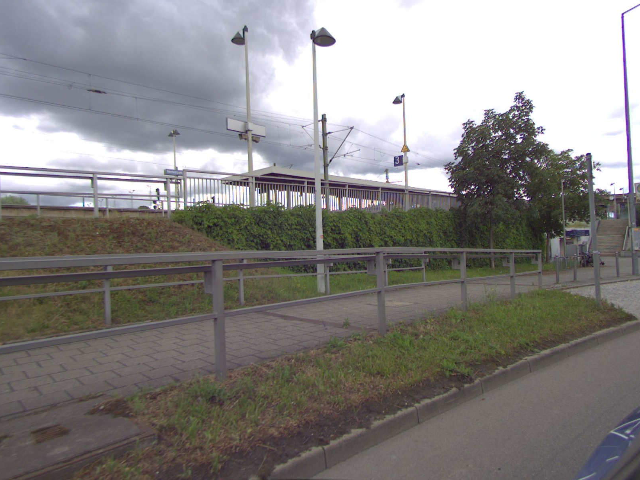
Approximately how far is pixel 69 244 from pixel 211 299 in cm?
281

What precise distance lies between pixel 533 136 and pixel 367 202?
12.2 metres

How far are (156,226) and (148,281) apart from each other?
211cm

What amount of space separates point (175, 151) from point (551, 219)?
28944 mm

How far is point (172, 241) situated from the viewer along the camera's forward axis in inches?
341

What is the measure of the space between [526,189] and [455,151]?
427 cm

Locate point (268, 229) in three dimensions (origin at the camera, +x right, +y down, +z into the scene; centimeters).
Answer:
(-153, -28, 1162)

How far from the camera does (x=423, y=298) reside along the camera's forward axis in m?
8.80

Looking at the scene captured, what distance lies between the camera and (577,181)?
29367mm

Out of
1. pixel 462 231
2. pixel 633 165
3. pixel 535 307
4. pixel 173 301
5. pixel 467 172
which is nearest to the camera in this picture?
pixel 173 301

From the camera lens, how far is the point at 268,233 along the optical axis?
11594mm

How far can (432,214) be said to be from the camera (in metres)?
19.7

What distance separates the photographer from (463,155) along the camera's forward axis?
22.8 metres

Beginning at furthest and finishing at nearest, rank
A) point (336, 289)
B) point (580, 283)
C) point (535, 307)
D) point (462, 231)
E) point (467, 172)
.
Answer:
point (462, 231), point (467, 172), point (580, 283), point (336, 289), point (535, 307)

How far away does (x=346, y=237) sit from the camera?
14321 mm

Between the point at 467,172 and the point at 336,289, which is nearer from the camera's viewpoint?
the point at 336,289

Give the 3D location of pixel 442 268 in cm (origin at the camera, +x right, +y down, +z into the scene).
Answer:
(612, 139, 2020)

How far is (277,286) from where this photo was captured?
29.3 ft

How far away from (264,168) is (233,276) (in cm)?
2433

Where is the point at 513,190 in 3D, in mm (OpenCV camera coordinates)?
(9390, -2325, 19660)

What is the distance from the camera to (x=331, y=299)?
339 inches

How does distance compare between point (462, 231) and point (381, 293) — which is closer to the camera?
point (381, 293)

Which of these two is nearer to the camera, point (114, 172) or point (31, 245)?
point (31, 245)
